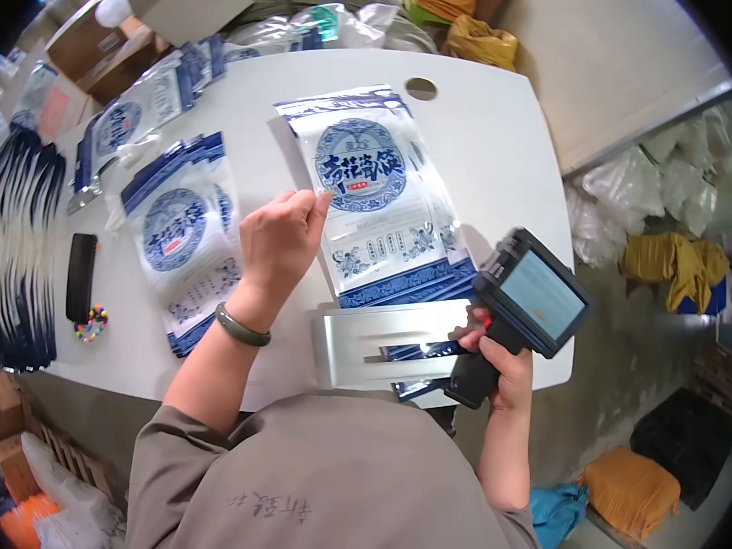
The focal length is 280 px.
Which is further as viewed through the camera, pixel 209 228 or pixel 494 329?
pixel 209 228

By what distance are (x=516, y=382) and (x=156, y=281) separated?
1.621ft

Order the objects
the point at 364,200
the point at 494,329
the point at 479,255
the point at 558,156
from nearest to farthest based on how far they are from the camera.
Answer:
the point at 494,329, the point at 364,200, the point at 479,255, the point at 558,156

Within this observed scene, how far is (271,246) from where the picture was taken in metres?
0.257

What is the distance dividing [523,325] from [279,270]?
27.0 cm

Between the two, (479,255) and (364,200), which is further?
(479,255)

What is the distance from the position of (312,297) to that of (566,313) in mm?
318

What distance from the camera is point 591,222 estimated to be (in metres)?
0.856

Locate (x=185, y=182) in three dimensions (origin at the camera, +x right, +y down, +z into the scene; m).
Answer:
(-0.268, -0.143, 0.344)

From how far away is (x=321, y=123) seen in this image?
289 millimetres

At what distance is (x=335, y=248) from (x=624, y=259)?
162.1 centimetres

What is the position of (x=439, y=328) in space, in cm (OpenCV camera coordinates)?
(10.4, 7.4, 37.9)

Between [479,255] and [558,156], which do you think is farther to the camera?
[558,156]

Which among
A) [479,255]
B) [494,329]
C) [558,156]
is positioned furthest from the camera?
[558,156]

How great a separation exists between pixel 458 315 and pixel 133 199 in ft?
1.806

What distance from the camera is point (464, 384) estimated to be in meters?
0.323

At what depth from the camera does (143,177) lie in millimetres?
335

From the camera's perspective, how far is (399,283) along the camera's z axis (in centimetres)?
34.6

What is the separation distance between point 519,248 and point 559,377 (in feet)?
0.910

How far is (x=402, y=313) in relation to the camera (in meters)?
0.380

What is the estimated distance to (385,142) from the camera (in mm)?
343

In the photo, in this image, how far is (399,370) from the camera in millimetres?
337

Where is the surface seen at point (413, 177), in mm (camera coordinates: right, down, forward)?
(62, -127, 351)
